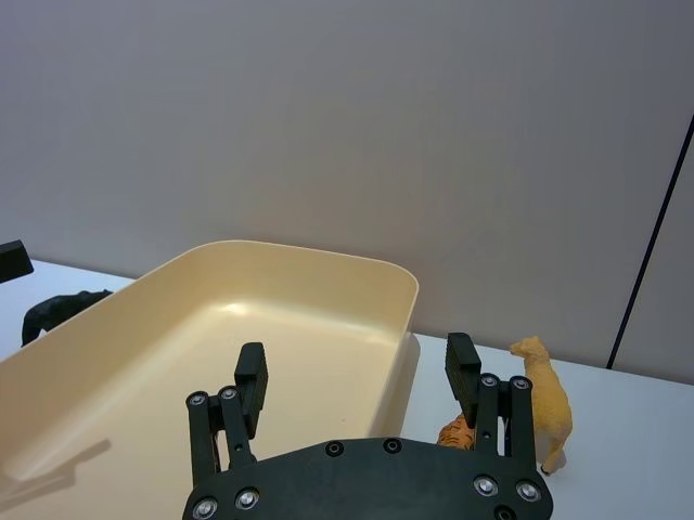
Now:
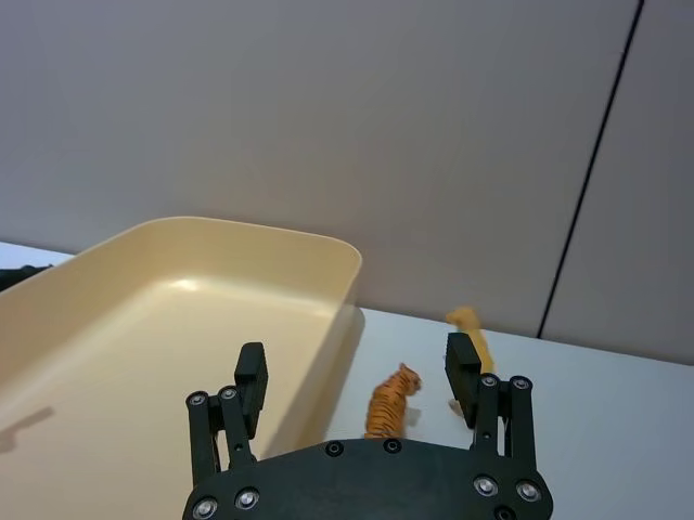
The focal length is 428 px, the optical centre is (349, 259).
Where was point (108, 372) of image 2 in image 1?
[163, 402]
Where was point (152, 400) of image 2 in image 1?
hidden
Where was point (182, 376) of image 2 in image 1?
hidden
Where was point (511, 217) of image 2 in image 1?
[580, 239]
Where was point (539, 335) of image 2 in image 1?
[610, 366]
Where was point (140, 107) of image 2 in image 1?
[192, 132]
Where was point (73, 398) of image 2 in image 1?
[129, 429]
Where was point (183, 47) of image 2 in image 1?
[236, 70]
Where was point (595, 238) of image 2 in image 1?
[678, 262]
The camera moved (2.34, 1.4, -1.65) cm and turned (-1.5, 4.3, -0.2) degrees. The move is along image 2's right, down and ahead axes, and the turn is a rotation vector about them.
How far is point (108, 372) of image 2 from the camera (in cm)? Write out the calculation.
Match in image 1: (163, 402)
Lens distortion: small
With the camera's turn undone = (163, 402) rotated by (1.5, -4.3, 0.2) degrees = (125, 394)
Disparity in y = 394 - 372 = 22 px
Pixels from centre = 394 - 259 = 135 px
Depth = (focal length × move down - pixels from centre × move ahead) / disparity = (428 × 1.4 - 135 × (-1.65)) / 22 = (599.2 - (-222.75)) / 22 = 821.95 / 22 = 37.4 cm
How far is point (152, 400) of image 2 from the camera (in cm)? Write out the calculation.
Match in image 1: hidden, so can't triangulate
Depth by eye ≈ 34.8 cm
